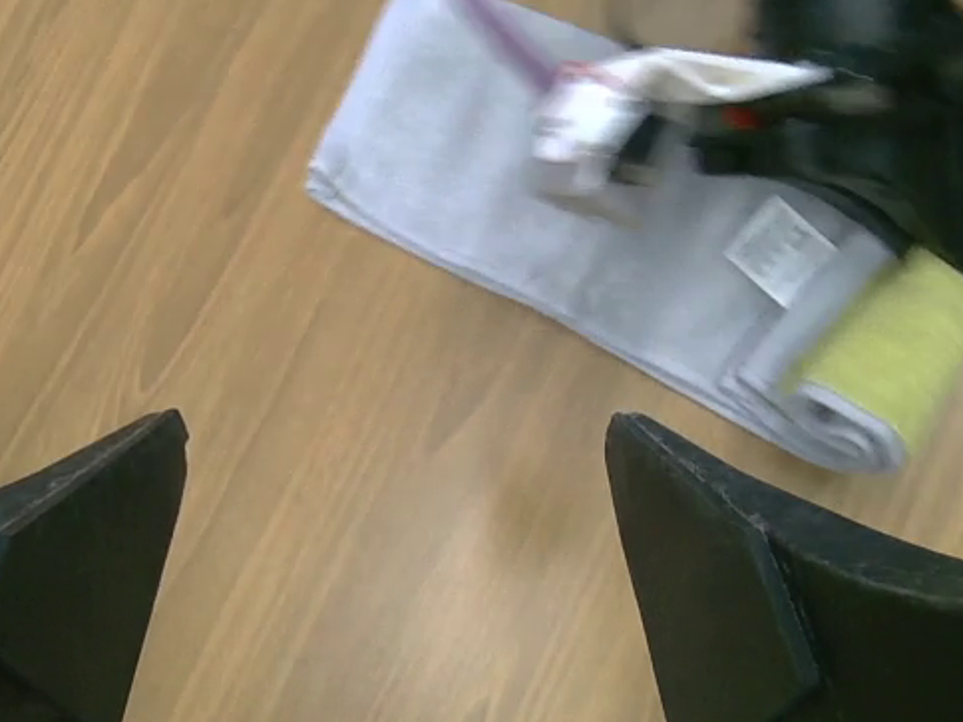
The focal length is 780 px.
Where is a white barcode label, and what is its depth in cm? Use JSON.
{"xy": [780, 249], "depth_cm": 31.5}
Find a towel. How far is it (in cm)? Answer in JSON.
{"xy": [735, 289], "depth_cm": 31.7}
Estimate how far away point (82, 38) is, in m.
0.434
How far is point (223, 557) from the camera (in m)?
0.357
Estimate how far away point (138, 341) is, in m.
0.390
